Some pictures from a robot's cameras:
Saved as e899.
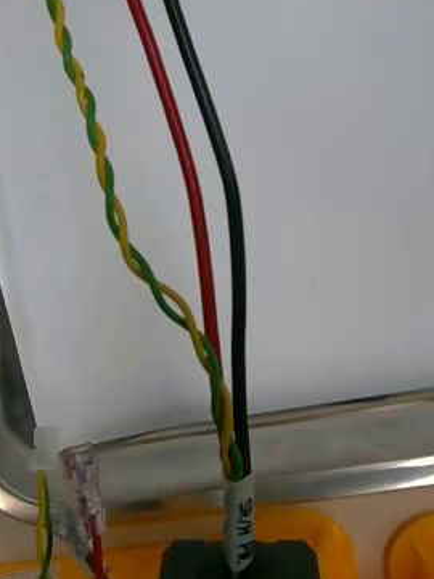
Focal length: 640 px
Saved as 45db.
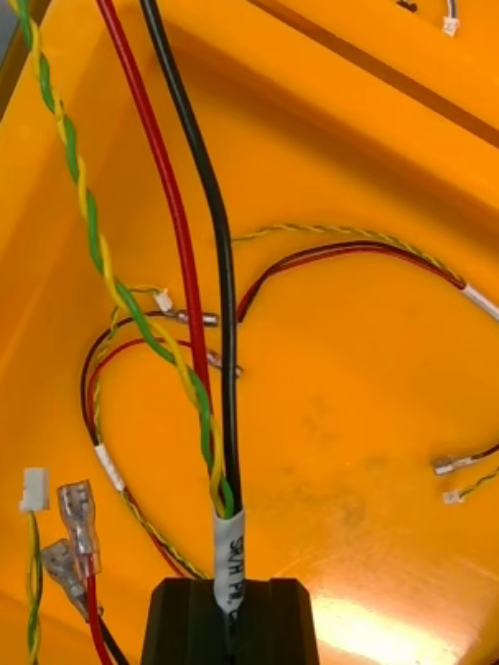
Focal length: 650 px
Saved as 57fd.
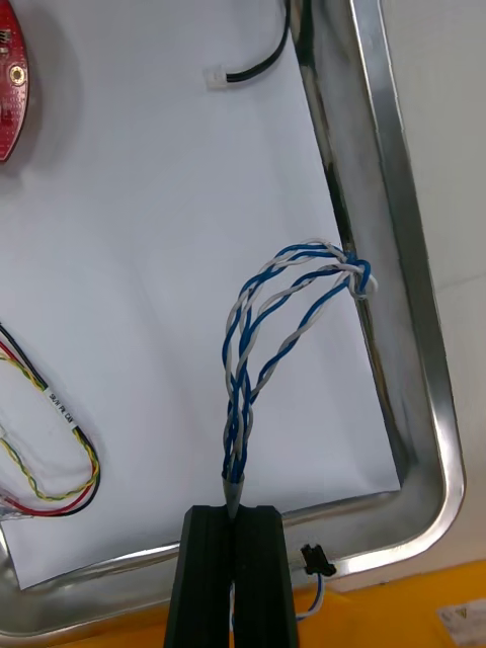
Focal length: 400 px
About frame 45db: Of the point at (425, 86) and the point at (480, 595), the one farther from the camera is the point at (480, 595).
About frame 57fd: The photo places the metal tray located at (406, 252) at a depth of 157 mm.
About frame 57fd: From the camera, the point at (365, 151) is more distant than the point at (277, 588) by 77 mm.
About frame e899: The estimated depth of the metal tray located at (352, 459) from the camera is 217 mm.
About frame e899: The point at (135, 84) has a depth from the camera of 203 mm.
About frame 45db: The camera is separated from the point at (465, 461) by 286 mm.
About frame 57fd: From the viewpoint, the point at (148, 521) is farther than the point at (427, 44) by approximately 47 mm.
